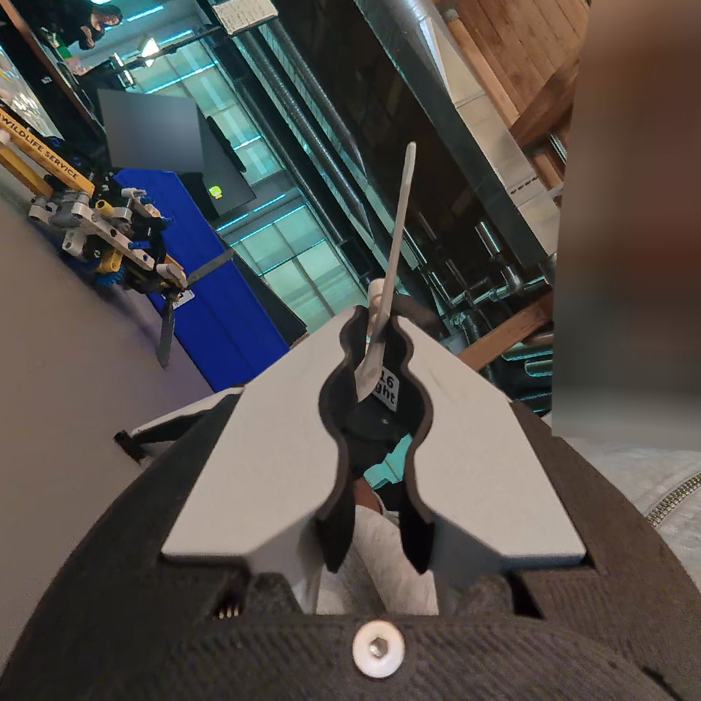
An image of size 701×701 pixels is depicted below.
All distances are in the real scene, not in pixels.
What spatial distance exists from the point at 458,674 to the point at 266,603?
2.6 centimetres

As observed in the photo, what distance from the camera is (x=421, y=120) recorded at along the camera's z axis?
4.04 m

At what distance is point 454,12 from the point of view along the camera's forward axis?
3366mm

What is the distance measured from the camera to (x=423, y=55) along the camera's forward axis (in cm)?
274.5

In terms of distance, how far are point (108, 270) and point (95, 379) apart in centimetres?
12.4

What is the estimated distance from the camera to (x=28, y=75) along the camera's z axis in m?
2.11

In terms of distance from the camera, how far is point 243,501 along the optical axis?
0.241 ft

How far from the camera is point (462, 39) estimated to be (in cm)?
336.7

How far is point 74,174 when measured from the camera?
0.28 metres

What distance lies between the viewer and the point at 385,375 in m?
0.30

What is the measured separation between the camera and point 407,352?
0.371 feet

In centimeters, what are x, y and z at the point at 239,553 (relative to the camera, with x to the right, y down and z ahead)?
(-1.6, 3.1, 6.5)

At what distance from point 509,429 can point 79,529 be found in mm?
136

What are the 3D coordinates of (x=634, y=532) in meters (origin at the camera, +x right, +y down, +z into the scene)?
(0.045, 0.029, 0.063)

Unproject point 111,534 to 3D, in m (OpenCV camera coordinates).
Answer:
(-0.036, 0.029, 0.070)

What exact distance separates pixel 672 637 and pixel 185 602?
0.06 m

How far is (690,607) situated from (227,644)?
0.199ft
